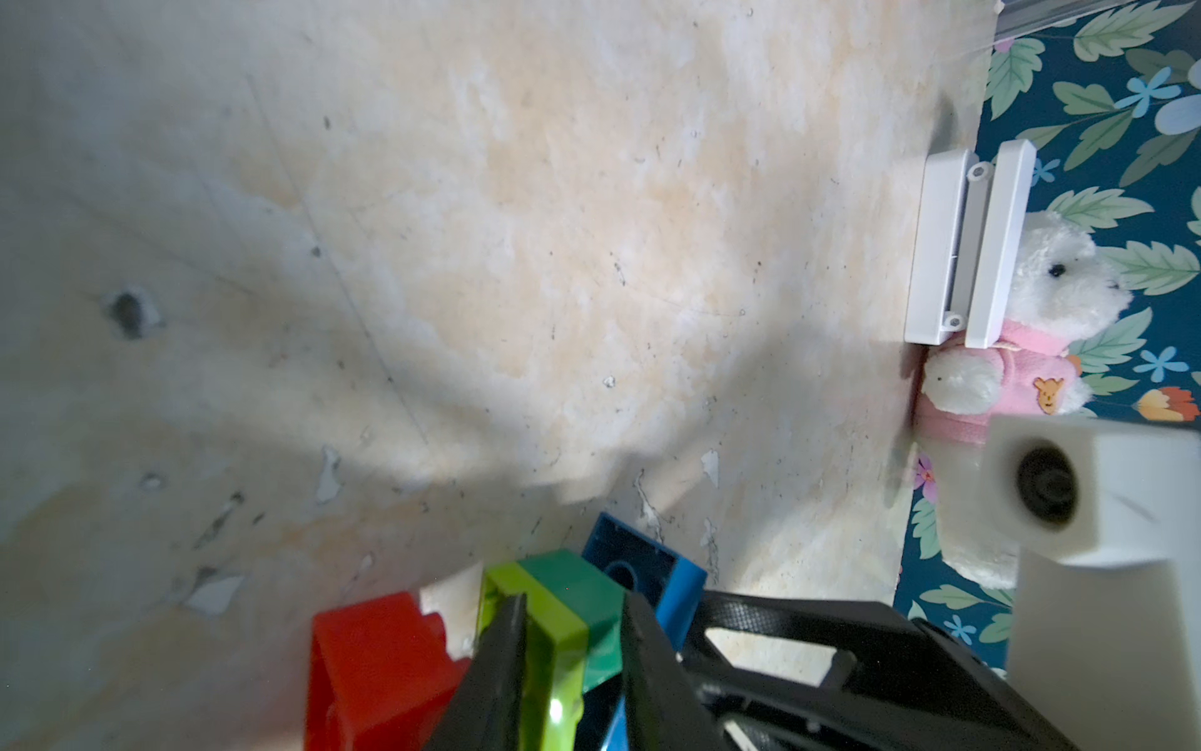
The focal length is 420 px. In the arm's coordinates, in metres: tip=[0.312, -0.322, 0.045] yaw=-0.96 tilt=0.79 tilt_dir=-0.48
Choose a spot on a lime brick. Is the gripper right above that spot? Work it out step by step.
Lime brick: at (553, 618)
Where the gripper would land: (578, 615)
Error right in the picture ≈ -0.006 m
Error up in the picture ≈ 0.000 m
Picture right, in the arm's axes = (cos(yaw), sin(yaw)) = (cos(-0.96), sin(-0.96)) = (0.574, -0.819)
Picture up, in the arm's axes = (-sin(yaw), cos(yaw)) = (0.819, 0.574)
Move = error right × picture right + error up × picture up = -0.006 × (0.574, -0.819) + 0.000 × (0.819, 0.574) = (-0.003, 0.005) m
New position = tip + move = (0.312, -0.322) + (-0.003, 0.005) = (0.309, -0.317) m
Length of the move = √((-0.003)² + 0.005²) = 0.006 m
Lined up (within 0.02 m)? 0.006 < 0.02, so yes
